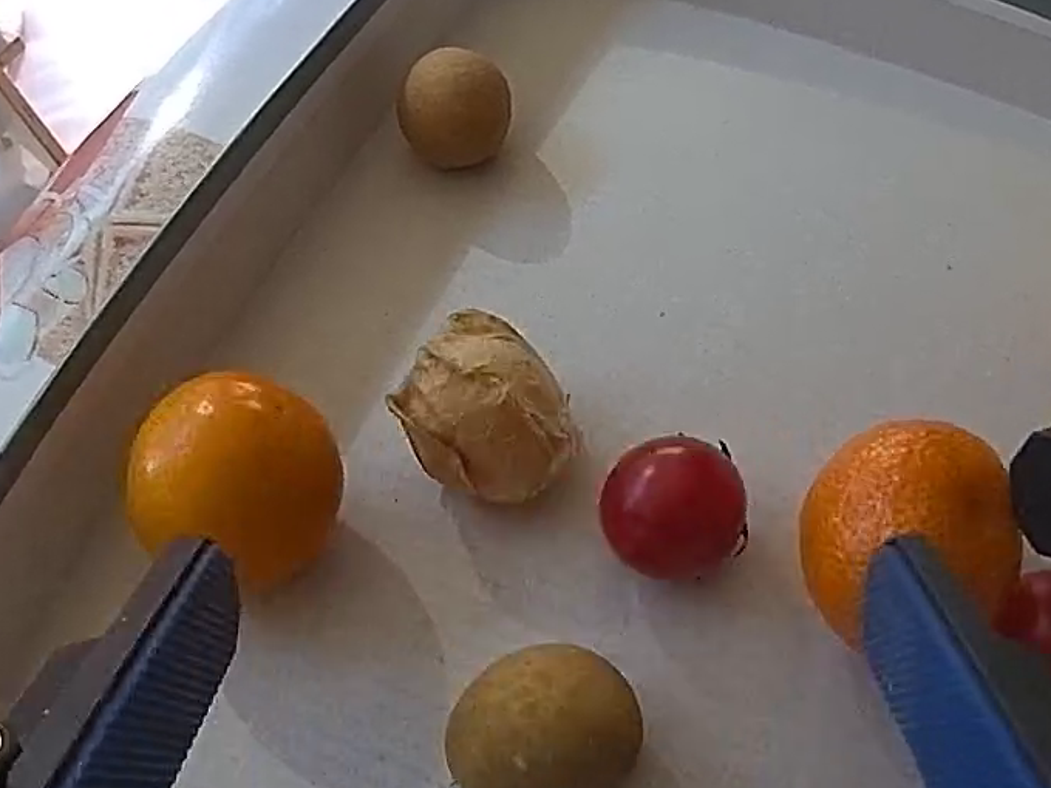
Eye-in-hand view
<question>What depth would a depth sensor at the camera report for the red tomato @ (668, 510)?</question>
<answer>approximately 13.9 cm</answer>
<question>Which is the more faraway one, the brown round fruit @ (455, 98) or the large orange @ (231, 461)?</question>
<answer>the brown round fruit</answer>
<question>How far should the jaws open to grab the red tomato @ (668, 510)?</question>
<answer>approximately 2.3 cm</answer>
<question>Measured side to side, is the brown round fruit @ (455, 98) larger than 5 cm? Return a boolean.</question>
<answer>false</answer>
